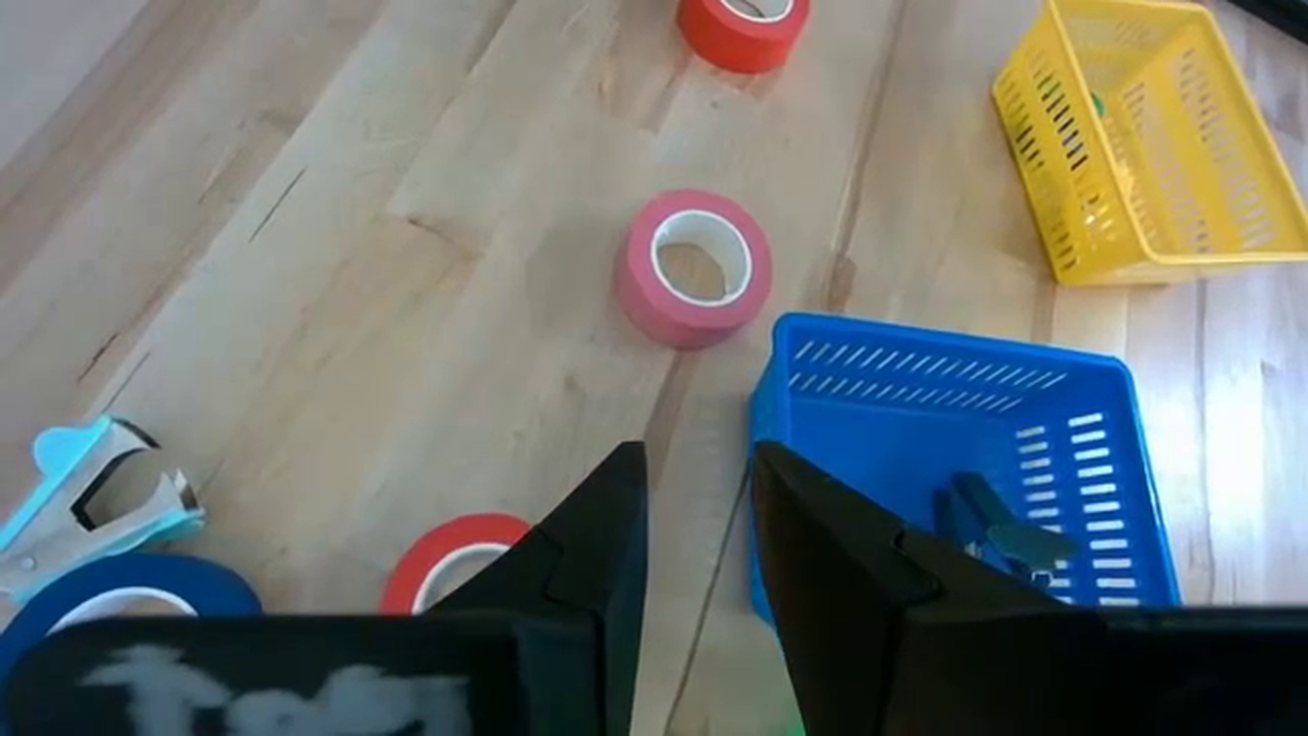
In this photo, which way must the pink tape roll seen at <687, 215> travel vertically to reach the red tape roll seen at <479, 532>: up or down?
Down.
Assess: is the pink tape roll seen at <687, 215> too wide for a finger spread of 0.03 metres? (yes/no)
Yes.
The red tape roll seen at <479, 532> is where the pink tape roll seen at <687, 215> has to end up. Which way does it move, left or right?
Left.
